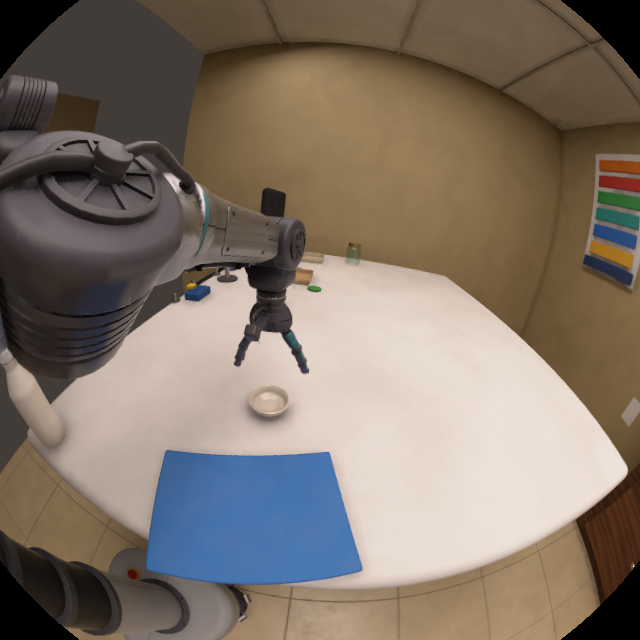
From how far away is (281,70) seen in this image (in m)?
1.205

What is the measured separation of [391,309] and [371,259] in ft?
3.756

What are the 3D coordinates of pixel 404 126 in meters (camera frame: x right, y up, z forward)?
(0.663, 1.518, 1.383)

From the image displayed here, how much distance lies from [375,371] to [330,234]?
5.061 feet

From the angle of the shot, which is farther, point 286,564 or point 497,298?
point 497,298

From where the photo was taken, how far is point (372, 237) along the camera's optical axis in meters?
1.819

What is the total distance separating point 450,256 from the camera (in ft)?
5.953

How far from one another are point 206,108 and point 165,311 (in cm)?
202.8

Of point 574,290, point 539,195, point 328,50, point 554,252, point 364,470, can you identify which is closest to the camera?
point 364,470

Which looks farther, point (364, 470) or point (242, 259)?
point (364, 470)

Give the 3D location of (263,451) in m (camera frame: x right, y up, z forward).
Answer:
(-0.082, -0.190, 0.307)

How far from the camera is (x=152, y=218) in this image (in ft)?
0.206

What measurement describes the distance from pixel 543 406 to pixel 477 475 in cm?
35.9

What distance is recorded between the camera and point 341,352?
570 mm

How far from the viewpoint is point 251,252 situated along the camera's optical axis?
0.648ft

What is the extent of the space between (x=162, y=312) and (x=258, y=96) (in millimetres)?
1940

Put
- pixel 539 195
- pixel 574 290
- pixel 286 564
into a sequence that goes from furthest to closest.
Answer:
pixel 539 195
pixel 574 290
pixel 286 564

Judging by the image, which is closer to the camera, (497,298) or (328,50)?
(328,50)

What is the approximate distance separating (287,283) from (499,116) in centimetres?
257.3

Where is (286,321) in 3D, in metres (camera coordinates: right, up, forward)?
(-0.042, -0.002, 0.300)

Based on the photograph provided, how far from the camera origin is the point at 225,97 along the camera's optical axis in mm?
1322

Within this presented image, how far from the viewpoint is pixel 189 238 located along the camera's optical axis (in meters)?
0.107

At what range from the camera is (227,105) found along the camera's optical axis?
4.466ft
